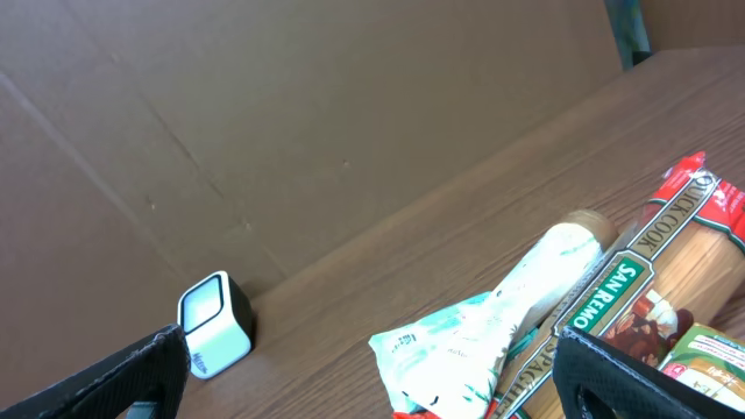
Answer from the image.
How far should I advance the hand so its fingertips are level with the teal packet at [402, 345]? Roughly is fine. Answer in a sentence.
In the pointing direction, the distance still to close between the jaws and the teal packet at [402, 345] is 167mm.

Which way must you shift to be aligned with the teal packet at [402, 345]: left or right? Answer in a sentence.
The teal packet at [402, 345] lies to the gripper's right.

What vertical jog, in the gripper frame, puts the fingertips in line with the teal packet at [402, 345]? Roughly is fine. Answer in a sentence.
For the arm to point straight at the teal packet at [402, 345], its up/down shift in the tool frame is 163mm down.

